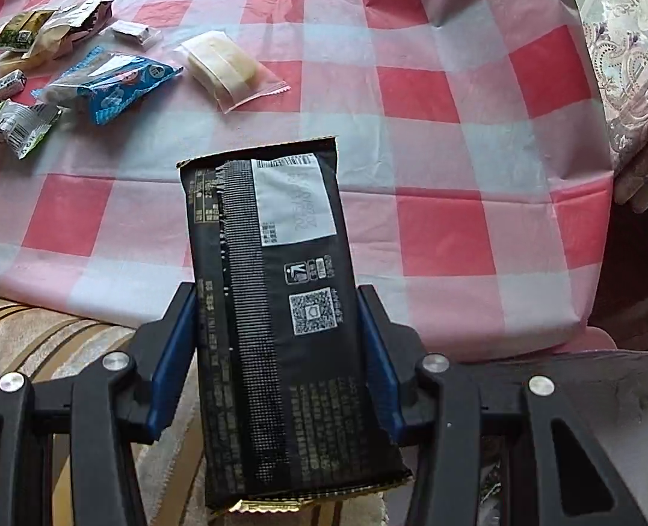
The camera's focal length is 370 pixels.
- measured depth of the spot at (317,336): 11.0cm
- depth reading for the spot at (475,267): 19.5cm
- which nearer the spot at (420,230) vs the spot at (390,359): the spot at (390,359)
